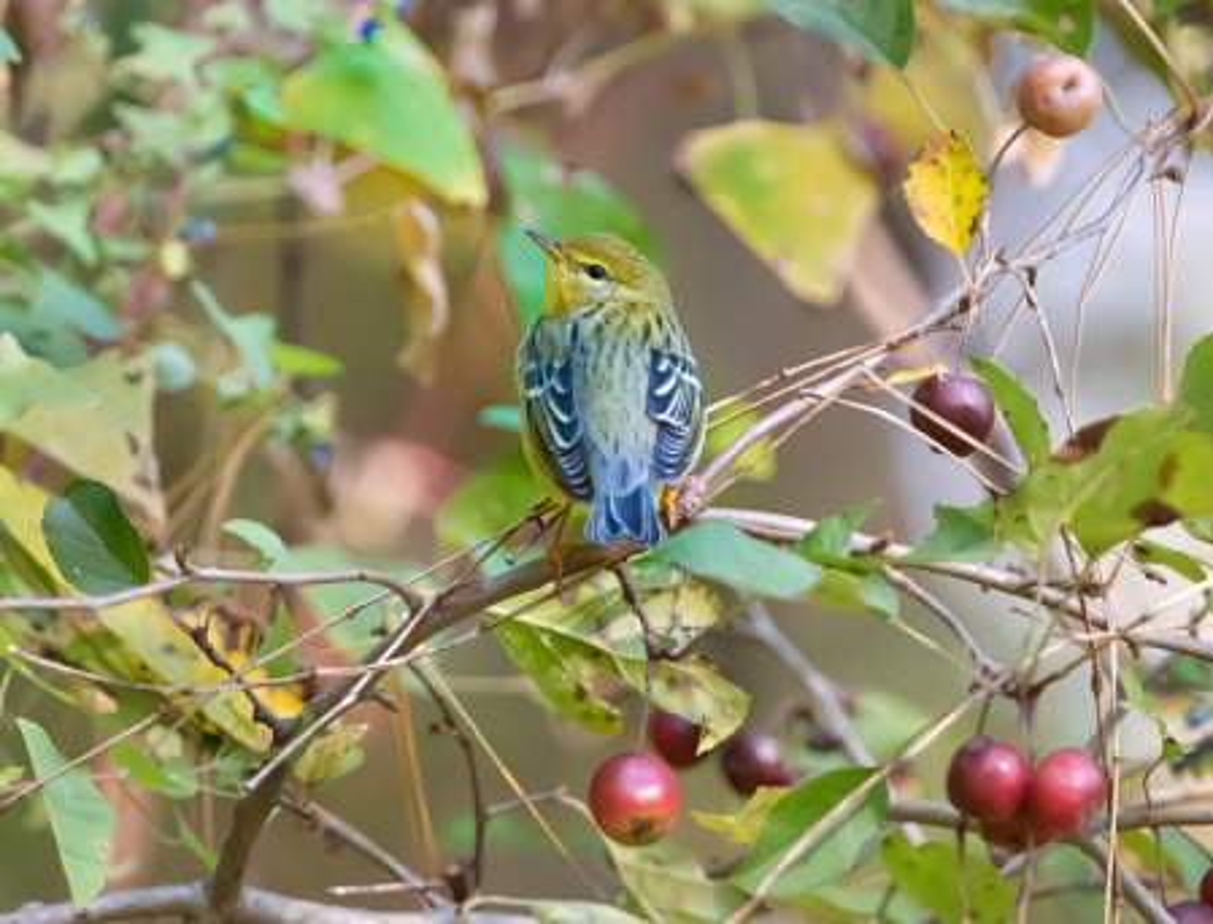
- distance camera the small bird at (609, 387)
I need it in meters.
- Close to 0.397m.
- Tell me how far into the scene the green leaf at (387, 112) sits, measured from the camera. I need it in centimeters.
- Estimated at 44.2cm.
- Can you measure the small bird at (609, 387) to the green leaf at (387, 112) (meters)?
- ~0.129m
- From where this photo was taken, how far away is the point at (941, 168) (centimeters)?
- The point at (941, 168) sits about 31.6cm away.
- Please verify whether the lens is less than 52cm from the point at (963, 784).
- Yes
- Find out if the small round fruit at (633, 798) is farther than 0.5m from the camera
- No
